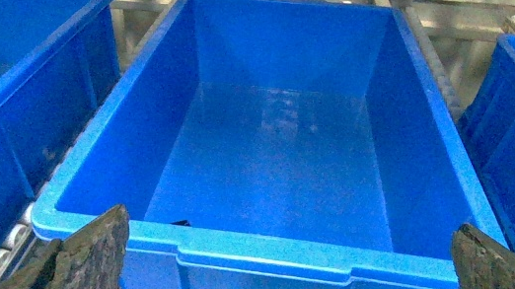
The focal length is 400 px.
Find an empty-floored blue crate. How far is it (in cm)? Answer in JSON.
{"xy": [284, 127], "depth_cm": 67.6}
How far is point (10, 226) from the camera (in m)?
0.460
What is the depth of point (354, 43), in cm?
69.6
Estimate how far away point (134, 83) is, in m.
0.450
